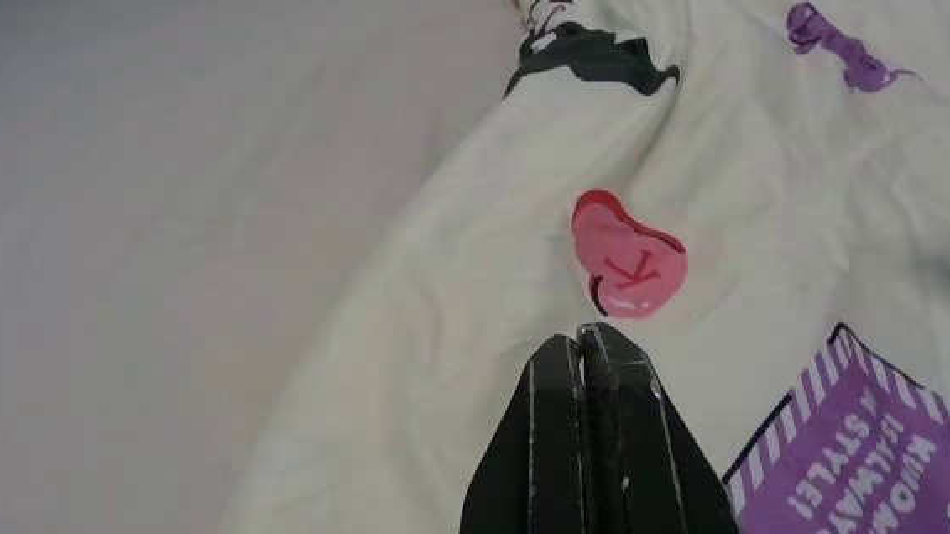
(1) the pink heart at (626, 257) how wide
(Unit: metres) Number only.
Solution: 0.056
(2) please estimate depth for the pink heart at (626, 257)
(Unit: metres) Number only.
Solution: 0.328
